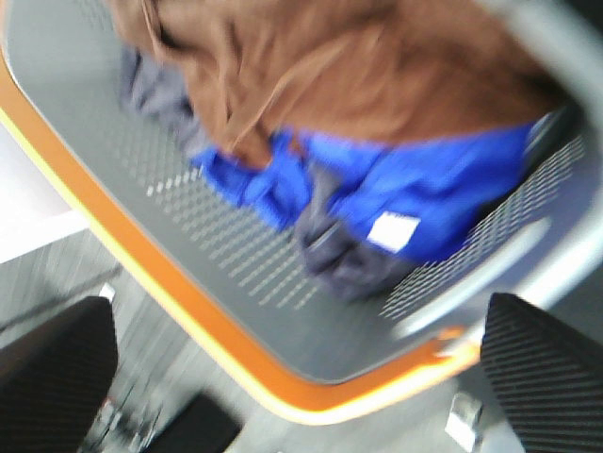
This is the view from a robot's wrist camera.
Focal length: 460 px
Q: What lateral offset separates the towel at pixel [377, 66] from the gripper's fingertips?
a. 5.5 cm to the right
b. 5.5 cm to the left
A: a
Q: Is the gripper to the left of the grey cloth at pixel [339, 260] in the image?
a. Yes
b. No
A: a
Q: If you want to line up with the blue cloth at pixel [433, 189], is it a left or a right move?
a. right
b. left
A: a
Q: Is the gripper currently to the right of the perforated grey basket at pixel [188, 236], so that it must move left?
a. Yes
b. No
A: a
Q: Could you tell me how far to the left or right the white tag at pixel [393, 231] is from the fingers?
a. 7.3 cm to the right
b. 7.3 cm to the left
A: a
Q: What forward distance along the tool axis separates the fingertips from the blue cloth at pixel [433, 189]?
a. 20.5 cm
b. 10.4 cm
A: a
